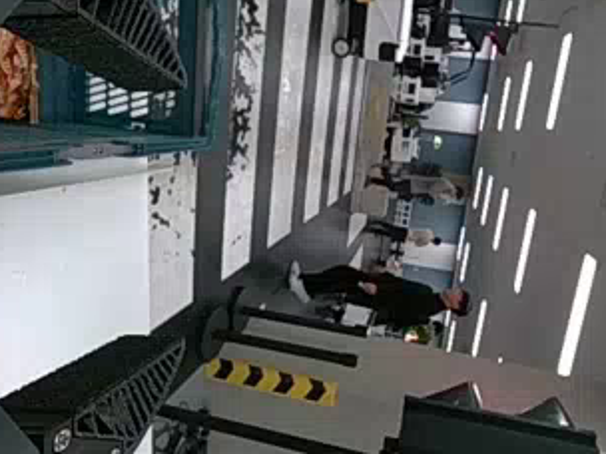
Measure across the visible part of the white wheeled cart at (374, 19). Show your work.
Real size ≈ 62.7 cm
Opposite edges: (347, 19), (411, 19)
Size in pixels = 411 − 347 = 64 px
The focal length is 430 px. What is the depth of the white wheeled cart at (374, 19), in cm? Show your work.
Depth = focal length × real size / size in pixels = 430 × 62.7 / 64 = 421.3 cm
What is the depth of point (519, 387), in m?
2.770
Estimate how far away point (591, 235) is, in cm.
401.3
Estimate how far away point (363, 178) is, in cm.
719.7
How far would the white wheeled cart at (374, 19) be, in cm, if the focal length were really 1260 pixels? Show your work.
Depth = focal length × real size / size in pixels = 1260 × 62.7 / 64 = 1234.4 cm
